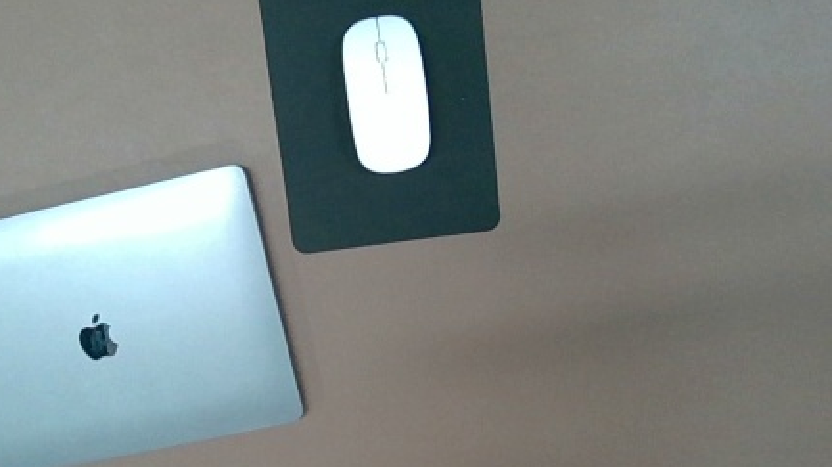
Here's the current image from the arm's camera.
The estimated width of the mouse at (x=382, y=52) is 5.9 cm.
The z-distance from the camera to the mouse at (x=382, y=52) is 54.1 cm.
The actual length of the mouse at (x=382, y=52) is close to 11.4 cm.
